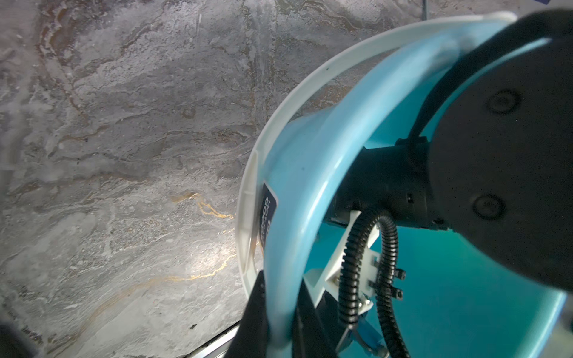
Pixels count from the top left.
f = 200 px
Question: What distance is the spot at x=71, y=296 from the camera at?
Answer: 19.8 cm.

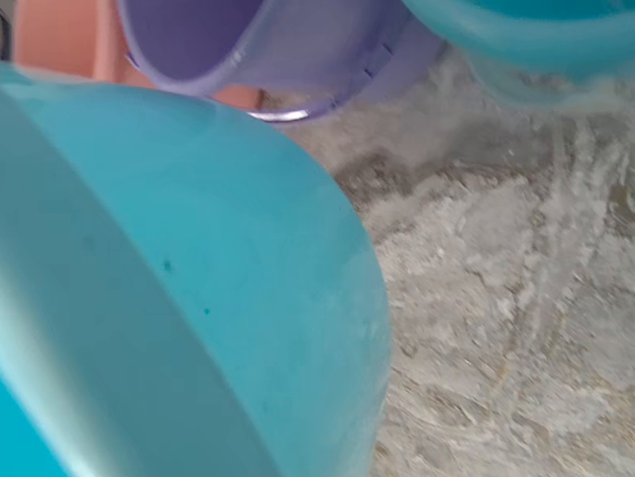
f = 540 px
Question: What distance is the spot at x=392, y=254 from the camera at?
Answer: 44.6 cm.

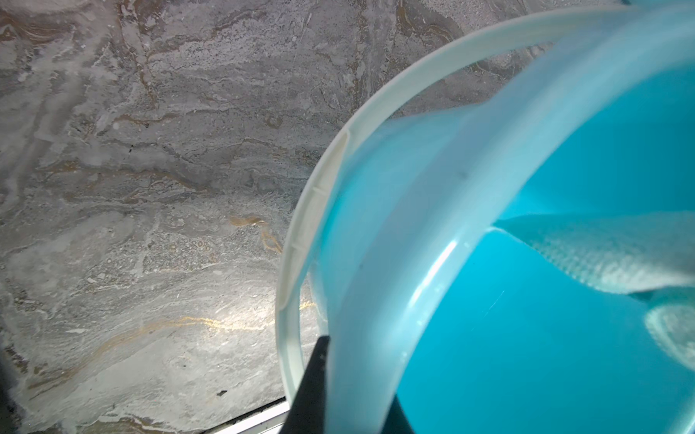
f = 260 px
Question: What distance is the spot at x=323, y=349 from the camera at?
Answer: 7.5 cm.

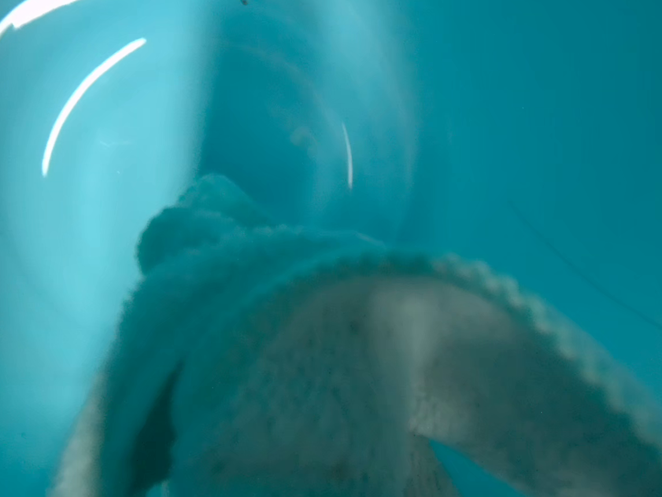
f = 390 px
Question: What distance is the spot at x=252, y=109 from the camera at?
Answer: 12.0 cm.

